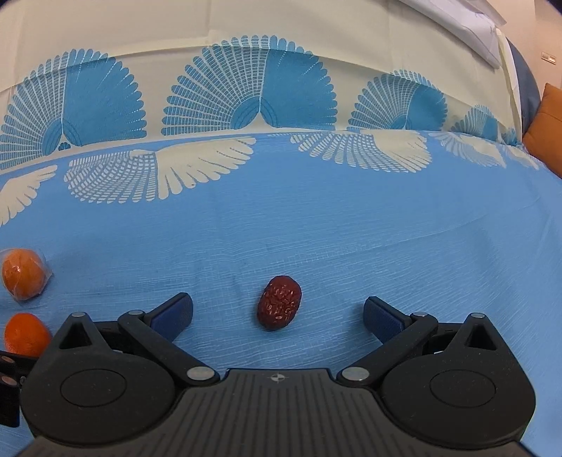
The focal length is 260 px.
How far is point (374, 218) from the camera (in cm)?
21.9
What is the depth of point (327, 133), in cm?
36.8
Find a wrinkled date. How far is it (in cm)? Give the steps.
Position in the image: (280, 300)
Edges: (267, 329), (290, 277)
Apparent size = √((290 − 267)² + (329 − 277)²) = 57 px
Actual size ≈ 3.2 cm
Depth = focal length × actual size ÷ apparent size = 260 × 3.2 ÷ 57 = 14.6 cm
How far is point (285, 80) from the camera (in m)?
0.344
